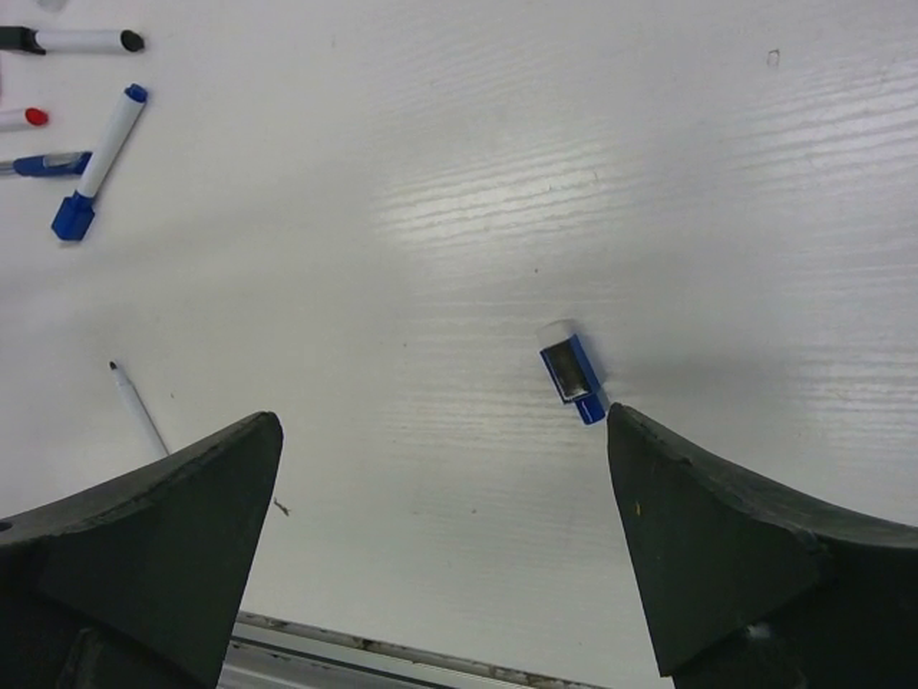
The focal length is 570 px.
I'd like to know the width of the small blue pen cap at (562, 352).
15 mm

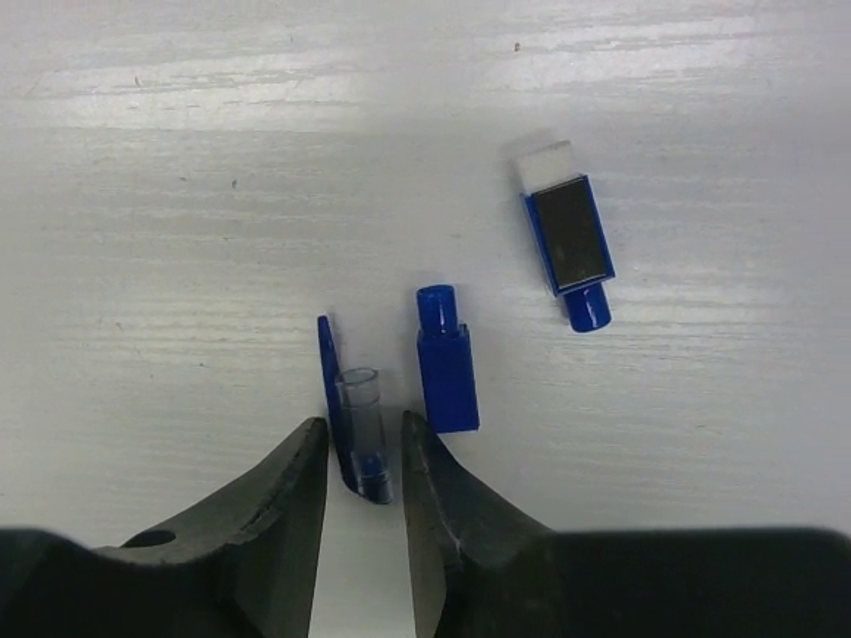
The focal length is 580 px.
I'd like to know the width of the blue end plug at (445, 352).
12 mm

